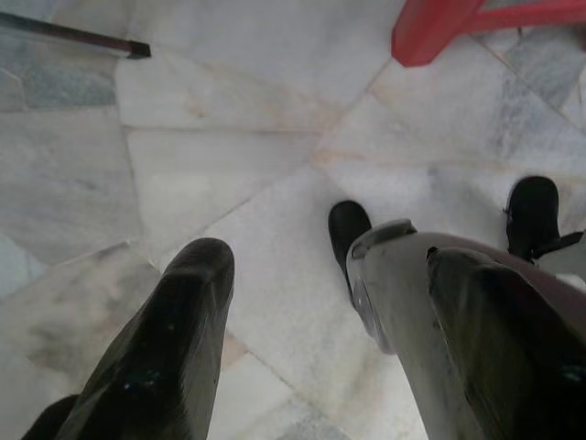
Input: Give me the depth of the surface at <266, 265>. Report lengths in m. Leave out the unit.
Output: 0.652
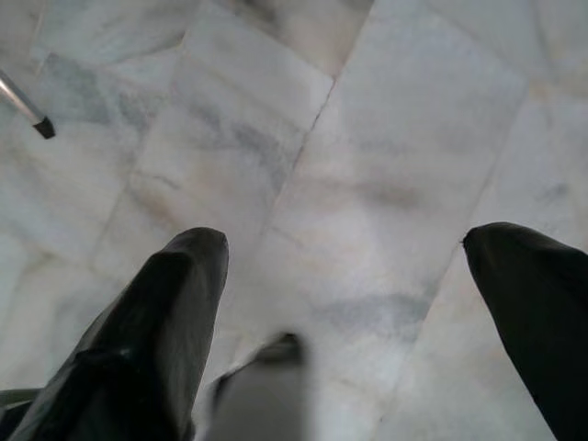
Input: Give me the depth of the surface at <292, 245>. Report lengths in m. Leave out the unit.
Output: 0.669
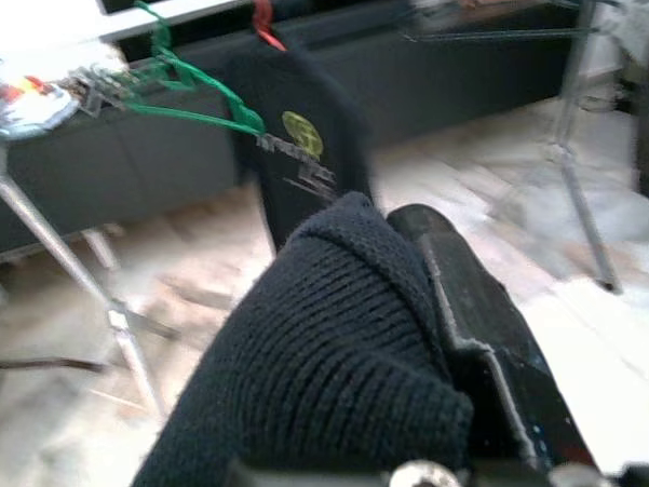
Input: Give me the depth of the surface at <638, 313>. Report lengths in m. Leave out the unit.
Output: 1.101
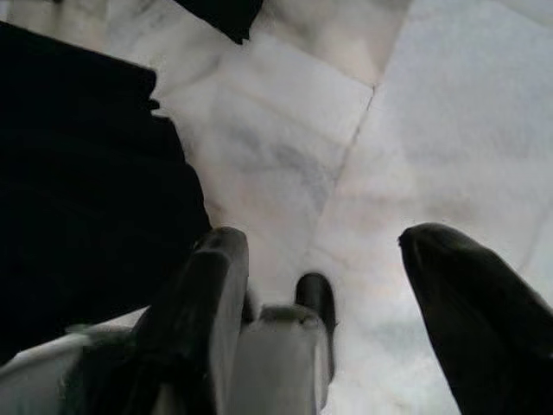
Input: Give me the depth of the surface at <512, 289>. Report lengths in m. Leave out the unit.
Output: 0.065
